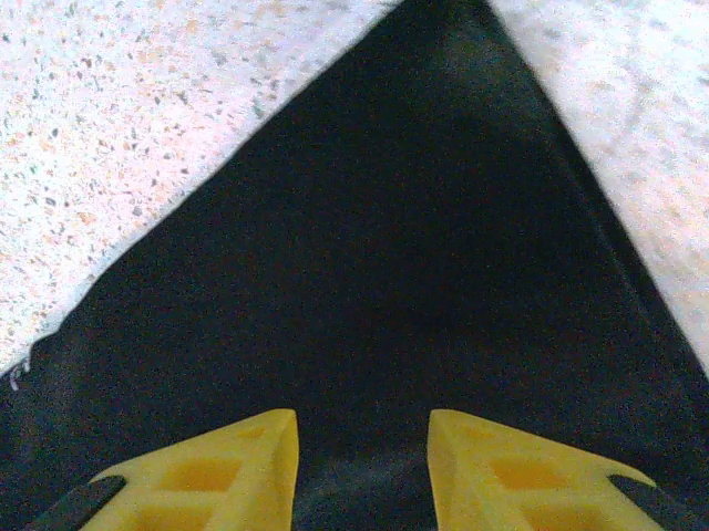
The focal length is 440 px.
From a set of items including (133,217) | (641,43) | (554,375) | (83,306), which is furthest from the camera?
(83,306)

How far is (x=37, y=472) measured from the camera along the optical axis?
0.211 m

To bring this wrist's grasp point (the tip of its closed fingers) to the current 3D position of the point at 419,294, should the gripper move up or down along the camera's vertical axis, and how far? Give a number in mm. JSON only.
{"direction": "up", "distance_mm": 27}

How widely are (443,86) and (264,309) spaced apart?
9.1 cm

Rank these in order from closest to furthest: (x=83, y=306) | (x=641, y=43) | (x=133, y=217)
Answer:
(x=641, y=43) < (x=133, y=217) < (x=83, y=306)

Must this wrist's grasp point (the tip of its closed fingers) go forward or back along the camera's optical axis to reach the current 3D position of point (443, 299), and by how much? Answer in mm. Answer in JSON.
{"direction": "forward", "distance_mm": 38}

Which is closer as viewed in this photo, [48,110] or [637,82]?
[637,82]

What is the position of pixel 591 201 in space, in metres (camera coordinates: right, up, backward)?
(0.060, 0.018, -0.111)

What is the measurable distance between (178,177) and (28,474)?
18.2 cm

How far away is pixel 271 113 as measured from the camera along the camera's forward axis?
126 mm

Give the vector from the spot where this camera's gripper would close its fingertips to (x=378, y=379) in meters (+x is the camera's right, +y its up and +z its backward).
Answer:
(0.006, -0.003, -0.054)

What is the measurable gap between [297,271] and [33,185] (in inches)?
4.35

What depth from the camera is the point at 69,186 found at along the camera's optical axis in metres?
0.158

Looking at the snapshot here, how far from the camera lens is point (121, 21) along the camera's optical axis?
0.128m

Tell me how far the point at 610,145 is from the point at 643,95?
12 mm

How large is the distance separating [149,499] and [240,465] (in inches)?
0.55

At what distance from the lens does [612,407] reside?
0.421 ft

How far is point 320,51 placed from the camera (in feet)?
0.380

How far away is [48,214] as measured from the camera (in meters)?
0.167

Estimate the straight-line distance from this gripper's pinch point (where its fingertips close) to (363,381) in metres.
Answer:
0.056

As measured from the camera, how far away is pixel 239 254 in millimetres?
146

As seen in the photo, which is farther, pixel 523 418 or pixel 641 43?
pixel 523 418

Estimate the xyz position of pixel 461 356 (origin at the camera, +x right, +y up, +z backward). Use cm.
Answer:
(3.3, -2.7, -13.6)

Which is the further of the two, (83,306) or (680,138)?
(83,306)

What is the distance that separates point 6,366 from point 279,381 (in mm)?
155

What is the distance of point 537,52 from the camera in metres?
0.102

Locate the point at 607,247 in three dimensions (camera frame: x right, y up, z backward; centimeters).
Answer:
(6.6, 0.6, -11.3)
